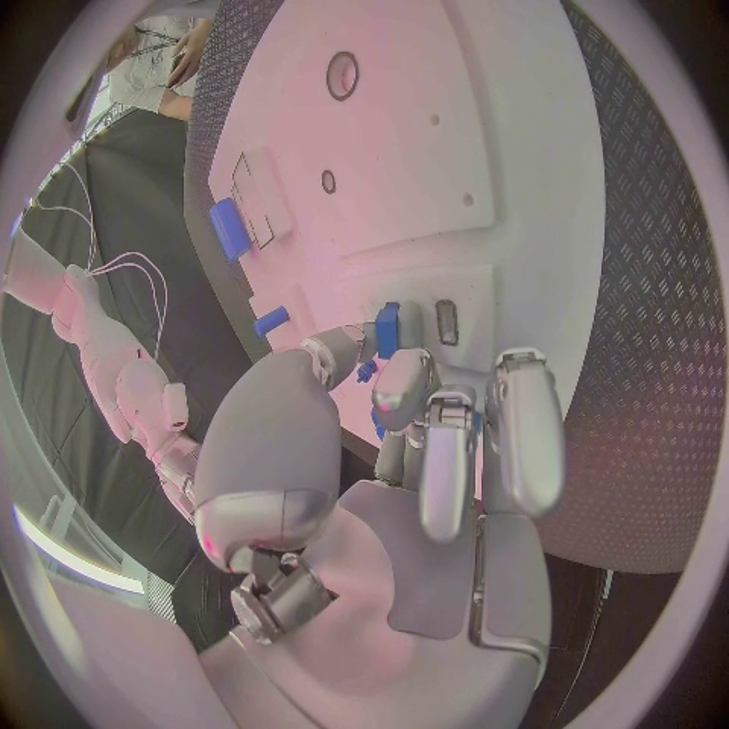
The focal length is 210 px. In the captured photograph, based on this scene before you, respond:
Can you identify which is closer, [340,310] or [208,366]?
[340,310]

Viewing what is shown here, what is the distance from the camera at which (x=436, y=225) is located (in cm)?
8.4

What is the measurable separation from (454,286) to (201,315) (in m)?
1.141

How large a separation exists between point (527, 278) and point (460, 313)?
37mm

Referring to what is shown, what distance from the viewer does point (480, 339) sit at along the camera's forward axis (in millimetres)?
100

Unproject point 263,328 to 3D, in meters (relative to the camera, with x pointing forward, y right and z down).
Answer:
(0.199, -0.109, -0.032)

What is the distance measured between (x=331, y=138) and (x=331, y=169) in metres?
0.015

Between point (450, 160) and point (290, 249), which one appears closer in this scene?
point (450, 160)

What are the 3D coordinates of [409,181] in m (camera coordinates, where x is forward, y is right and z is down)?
(0.079, 0.019, -0.068)

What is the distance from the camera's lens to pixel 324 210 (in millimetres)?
119

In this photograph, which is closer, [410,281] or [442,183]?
[442,183]

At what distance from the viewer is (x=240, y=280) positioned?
12.48 inches

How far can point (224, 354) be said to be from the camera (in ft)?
3.141

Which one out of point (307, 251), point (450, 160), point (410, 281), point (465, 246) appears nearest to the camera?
point (450, 160)

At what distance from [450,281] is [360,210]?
5.9 centimetres

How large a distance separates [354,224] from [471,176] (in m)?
0.069

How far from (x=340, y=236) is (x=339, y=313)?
62 millimetres

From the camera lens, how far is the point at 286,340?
0.267 m

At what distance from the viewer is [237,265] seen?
0.291 meters

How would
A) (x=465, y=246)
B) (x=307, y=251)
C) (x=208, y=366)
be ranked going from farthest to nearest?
(x=208, y=366) → (x=307, y=251) → (x=465, y=246)

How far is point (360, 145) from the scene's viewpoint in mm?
81

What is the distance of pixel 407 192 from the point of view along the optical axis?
0.083 metres

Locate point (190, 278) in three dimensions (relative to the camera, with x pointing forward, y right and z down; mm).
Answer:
(735, -842, -336)
